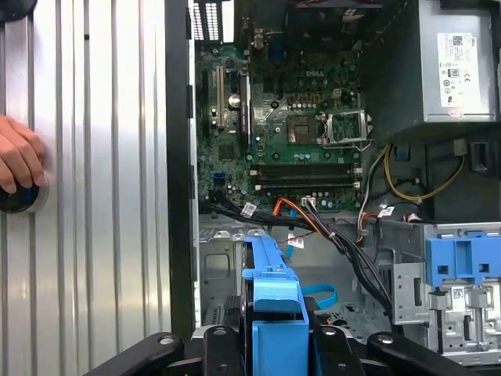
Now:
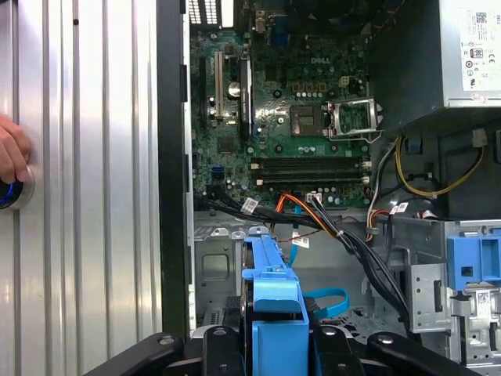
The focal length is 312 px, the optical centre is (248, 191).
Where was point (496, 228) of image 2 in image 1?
[470, 231]
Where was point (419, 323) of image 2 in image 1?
[400, 316]
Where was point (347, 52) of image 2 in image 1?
[340, 66]
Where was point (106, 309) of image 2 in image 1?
[116, 305]
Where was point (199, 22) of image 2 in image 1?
[202, 38]
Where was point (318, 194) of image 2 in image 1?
[313, 198]
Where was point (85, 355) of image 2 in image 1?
[96, 348]
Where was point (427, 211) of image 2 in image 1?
[413, 215]
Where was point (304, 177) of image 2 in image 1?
[300, 182]
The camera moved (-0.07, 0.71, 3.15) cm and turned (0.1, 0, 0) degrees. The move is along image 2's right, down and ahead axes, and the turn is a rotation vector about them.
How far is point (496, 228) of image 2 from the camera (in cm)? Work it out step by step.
Match in image 1: (470, 231)
Lens distortion: small
Corrected for the turn = (470, 231) rotated by (-0.1, 0, 0) degrees = (470, 232)
Parallax in x = 470 − 496 = -26 px
Pixels from centre = 470 − 248 = 222 px
Depth = (focal length × move right − pixels from centre × move ahead) / parallax = (312 × (-0.07) − 222 × 3.15) / (-26) = (-21.84 − 699.3) / (-26) = -721.14 / (-26) = 27.7 cm
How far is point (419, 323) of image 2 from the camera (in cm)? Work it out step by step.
Match in image 1: (400, 316)
Lens distortion: small
Corrected for the turn = (400, 316) rotated by (-0.1, 0, 0) degrees = (400, 317)
Parallax in x = 400 − 419 = -19 px
Pixels from centre = 400 − 248 = 152 px
Depth = (focal length × move right − pixels from centre × move ahead) / parallax = (312 × (-0.07) − 152 × 3.15) / (-19) = (-21.84 − 478.8) / (-19) = -500.64 / (-19) = 26.3 cm
